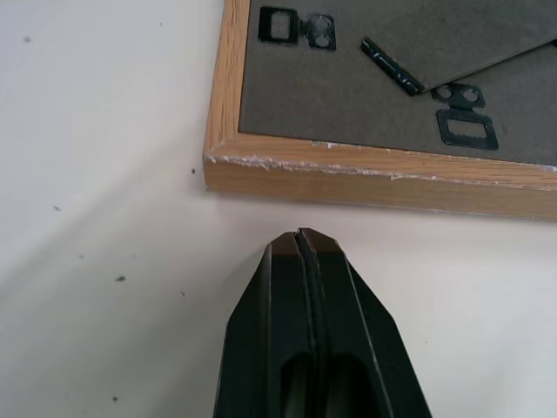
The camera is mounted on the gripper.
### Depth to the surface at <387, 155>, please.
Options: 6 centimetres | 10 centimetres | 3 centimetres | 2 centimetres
10 centimetres

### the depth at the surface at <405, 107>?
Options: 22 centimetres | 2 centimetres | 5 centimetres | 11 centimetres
11 centimetres

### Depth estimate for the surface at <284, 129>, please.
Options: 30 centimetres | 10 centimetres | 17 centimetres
10 centimetres

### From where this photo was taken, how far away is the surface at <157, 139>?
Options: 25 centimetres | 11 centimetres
11 centimetres

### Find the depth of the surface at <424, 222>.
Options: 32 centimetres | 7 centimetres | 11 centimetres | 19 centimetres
11 centimetres

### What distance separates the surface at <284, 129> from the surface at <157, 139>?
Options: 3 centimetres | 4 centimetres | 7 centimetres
4 centimetres

